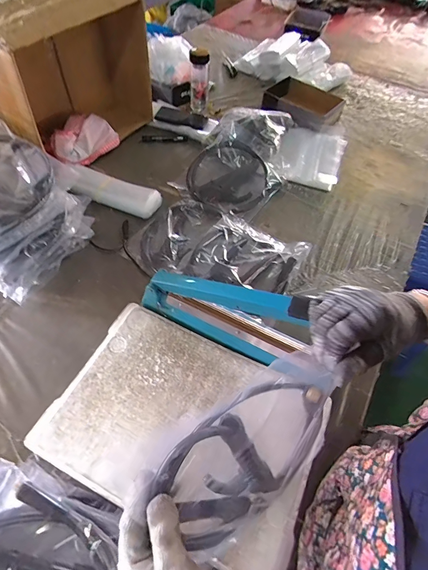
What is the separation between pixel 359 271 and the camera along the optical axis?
0.795 m

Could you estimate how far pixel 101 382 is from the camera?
55.4cm

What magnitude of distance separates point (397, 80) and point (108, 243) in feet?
4.373

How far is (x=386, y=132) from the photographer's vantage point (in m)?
1.118

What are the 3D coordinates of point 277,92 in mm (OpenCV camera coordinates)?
(225, -681, 1174)

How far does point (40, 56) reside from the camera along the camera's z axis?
2.750 ft

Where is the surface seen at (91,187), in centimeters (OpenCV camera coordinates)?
(-32.3, -25.7, 87.5)

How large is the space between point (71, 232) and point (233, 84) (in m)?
1.071

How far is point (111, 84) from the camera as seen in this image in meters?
1.000

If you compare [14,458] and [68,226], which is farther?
[68,226]

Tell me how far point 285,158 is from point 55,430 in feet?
2.943

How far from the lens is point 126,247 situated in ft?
2.629

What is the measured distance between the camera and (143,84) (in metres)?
1.013

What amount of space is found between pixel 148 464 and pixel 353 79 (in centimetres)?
153.6

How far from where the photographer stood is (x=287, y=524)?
461 millimetres

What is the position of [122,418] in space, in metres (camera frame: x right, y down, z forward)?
(-0.145, 0.210, 0.524)

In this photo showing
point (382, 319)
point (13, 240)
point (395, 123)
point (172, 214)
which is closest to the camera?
point (382, 319)

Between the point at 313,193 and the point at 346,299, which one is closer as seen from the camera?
the point at 346,299

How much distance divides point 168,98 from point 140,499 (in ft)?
3.939

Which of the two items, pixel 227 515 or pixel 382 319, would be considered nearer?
pixel 382 319

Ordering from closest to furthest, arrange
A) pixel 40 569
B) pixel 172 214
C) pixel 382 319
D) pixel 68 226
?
pixel 382 319 < pixel 40 569 < pixel 68 226 < pixel 172 214

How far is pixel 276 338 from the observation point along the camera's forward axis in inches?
23.74

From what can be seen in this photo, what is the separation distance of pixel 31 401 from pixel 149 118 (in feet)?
2.984
